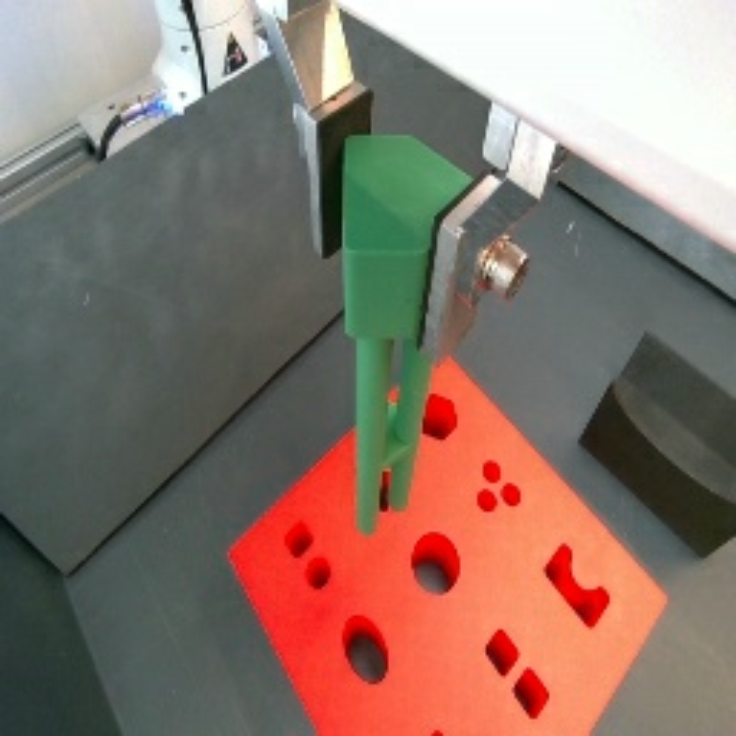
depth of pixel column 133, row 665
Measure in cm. It's about 35.4 cm away.
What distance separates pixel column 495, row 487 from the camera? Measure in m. Close to 0.355 m.
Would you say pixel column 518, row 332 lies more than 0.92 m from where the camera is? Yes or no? No.
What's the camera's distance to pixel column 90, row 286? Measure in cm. Approximately 32.6 cm.
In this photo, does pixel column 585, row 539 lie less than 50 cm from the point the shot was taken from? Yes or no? Yes.
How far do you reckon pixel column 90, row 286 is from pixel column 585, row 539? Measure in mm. About 391 mm apart.
